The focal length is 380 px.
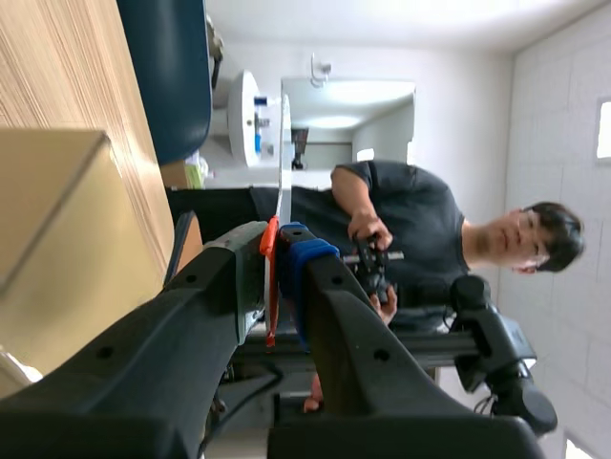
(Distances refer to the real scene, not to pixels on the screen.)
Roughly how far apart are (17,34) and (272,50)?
2.385 metres

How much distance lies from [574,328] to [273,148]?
204.1 cm

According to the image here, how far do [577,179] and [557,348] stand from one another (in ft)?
3.208

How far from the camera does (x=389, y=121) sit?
112.84 inches

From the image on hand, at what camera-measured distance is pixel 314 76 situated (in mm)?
2435

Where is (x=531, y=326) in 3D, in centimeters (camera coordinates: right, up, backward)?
(140.2, -63.4, -235.8)

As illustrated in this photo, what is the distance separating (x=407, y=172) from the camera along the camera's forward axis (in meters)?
1.086

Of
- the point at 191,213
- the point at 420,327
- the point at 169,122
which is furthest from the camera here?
the point at 420,327

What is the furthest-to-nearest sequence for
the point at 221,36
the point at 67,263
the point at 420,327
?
the point at 221,36
the point at 420,327
the point at 67,263

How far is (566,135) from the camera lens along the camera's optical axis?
203.4cm

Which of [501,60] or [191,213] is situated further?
[501,60]

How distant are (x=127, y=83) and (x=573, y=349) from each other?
8.039ft

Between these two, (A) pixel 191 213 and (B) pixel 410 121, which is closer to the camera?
(A) pixel 191 213

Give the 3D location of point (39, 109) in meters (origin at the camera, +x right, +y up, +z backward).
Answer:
(-0.196, 0.085, -0.265)

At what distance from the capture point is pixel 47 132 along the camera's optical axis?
0.489ft

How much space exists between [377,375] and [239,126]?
7.328 feet

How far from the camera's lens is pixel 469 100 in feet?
8.163

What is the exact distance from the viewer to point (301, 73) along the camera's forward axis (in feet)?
7.992

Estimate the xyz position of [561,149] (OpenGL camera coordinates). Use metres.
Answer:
(1.408, 0.435, -2.076)

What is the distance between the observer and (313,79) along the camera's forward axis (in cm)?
244.0

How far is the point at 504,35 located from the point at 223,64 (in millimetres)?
1734

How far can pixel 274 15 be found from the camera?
80.33 inches

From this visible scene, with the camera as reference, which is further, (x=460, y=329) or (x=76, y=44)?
(x=460, y=329)
